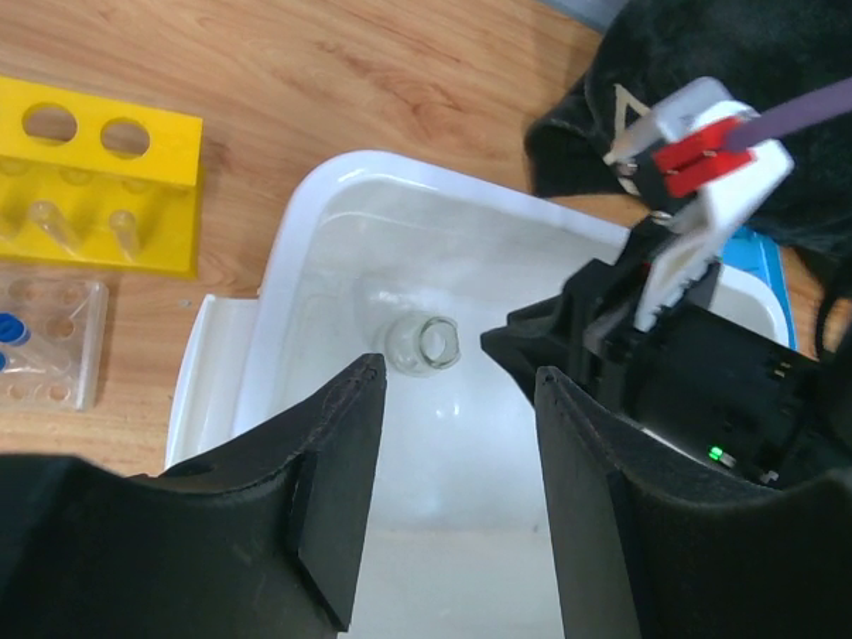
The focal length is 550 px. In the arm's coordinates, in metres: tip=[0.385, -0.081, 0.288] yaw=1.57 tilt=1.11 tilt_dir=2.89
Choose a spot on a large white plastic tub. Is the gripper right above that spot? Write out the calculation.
Large white plastic tub: pixel (385, 232)
Spot straight below the gripper: (291, 388)
Gap right in the picture ≈ 0.027 m
Gap up in the picture ≈ 0.087 m
Picture right, in the arm's axes = (cos(yaw), sin(yaw)) = (cos(1.57), sin(1.57)) = (0.001, 1.000)
Picture up, in the arm's axes = (-sin(yaw), cos(yaw)) = (-1.000, 0.001)
Move = gap right * picture right + gap up * picture up = 0.027 * (0.001, 1.000) + 0.087 * (-1.000, 0.001) = (-0.087, 0.027) m
Target = tip + move = (0.385, -0.081) + (-0.087, 0.027) = (0.298, -0.054) m
Length of the move = sqrt((-0.087)^2 + 0.027^2) = 0.091 m
Lined up (within 0.02 m)? 0.091 >= 0.02, so no
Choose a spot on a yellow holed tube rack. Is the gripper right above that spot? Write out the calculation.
Yellow holed tube rack: pixel (133, 171)
Spot straight below the gripper: (291, 388)
Gap right in the picture ≈ -0.102 m
Gap up in the picture ≈ 0.104 m
Picture right, in the arm's axes = (cos(yaw), sin(yaw)) = (cos(1.57), sin(1.57)) = (0.001, 1.000)
Picture up, in the arm's axes = (-sin(yaw), cos(yaw)) = (-1.000, 0.001)
Move = gap right * picture right + gap up * picture up = -0.102 * (0.001, 1.000) + 0.104 * (-1.000, 0.001) = (-0.104, -0.102) m
Target = tip + move = (0.385, -0.081) + (-0.104, -0.102) = (0.281, -0.183) m
Length of the move = sqrt((-0.104)^2 + (-0.102)^2) = 0.146 m
Lined up (within 0.02 m)? 0.146 >= 0.02, so no
